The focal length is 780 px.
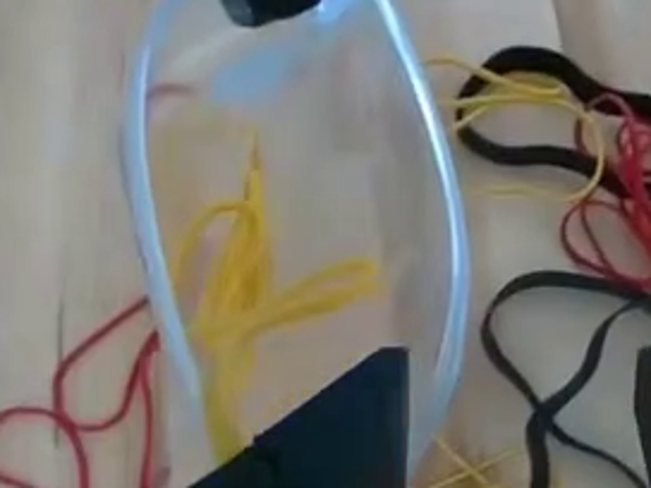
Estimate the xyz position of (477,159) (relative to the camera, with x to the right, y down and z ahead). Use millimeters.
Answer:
(65, -36, 323)

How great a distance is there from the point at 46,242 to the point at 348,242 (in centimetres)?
11.9

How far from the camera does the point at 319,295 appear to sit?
31.2cm

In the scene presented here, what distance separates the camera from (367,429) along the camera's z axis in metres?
0.078

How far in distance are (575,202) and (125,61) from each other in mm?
203

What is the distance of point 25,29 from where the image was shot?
1.195 ft

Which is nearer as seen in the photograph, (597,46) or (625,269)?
(625,269)

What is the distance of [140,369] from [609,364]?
0.591 ft

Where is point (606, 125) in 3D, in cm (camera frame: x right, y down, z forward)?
(12.0, -5.1, 31.7)

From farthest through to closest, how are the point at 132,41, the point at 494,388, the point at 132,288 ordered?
the point at 132,41 > the point at 132,288 > the point at 494,388

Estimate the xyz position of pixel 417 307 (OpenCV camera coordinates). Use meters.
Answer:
(0.037, 0.025, 0.306)

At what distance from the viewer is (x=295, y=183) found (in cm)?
32.8

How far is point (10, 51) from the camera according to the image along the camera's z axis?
1.186 feet

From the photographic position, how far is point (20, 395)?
311mm

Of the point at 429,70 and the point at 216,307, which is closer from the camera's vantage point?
the point at 216,307

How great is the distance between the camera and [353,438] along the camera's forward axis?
0.076 meters

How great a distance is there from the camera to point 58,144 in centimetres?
34.4

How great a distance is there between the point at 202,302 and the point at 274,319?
2.9cm

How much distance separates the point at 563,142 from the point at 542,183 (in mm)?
21

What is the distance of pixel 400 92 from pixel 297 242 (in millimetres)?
81

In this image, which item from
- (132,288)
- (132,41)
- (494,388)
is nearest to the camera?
(494,388)

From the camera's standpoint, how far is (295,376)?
30.2 centimetres

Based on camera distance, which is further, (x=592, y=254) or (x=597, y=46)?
(x=597, y=46)
